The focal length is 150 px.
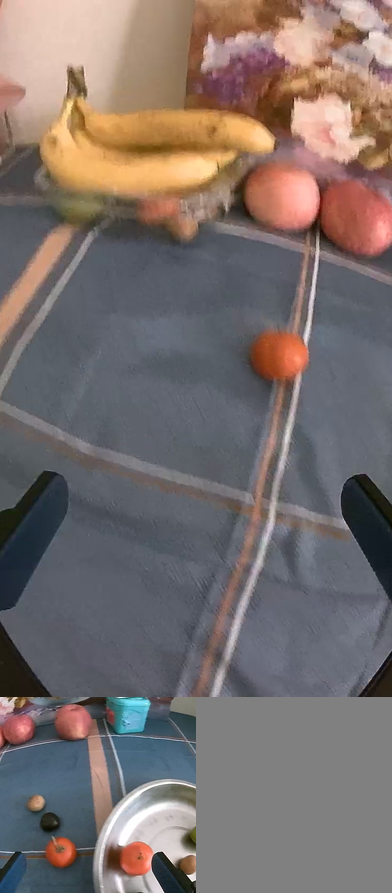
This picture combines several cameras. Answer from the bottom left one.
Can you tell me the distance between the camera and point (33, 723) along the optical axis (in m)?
0.287

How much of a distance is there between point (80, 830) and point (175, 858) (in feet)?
0.436

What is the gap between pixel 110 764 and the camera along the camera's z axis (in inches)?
9.48

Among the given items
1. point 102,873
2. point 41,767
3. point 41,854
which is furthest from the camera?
point 41,767

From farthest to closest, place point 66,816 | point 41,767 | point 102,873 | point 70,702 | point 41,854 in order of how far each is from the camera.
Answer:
point 70,702, point 41,767, point 66,816, point 41,854, point 102,873

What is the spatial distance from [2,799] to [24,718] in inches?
7.22

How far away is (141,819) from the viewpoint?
192 millimetres

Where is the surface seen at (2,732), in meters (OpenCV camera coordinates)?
(-0.214, -0.152, 0.273)

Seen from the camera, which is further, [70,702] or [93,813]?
[70,702]

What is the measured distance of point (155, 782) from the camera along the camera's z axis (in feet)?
0.627

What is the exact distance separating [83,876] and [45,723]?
1.144 ft

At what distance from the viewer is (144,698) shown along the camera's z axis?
248 millimetres

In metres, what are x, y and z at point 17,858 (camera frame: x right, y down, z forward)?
(-0.052, 0.041, 0.080)

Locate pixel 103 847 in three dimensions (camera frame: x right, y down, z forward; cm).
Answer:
(0.6, 5.4, 14.7)

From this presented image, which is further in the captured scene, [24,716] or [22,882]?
[24,716]

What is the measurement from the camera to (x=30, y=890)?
0.142 m

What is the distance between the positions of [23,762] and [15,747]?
6.8cm

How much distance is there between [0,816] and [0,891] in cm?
17.7

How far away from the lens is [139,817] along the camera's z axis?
0.192 m

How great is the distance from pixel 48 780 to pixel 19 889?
0.552 feet

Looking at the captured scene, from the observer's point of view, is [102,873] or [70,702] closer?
[102,873]

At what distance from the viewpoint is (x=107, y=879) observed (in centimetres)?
14.0

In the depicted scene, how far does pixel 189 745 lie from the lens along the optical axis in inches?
11.59
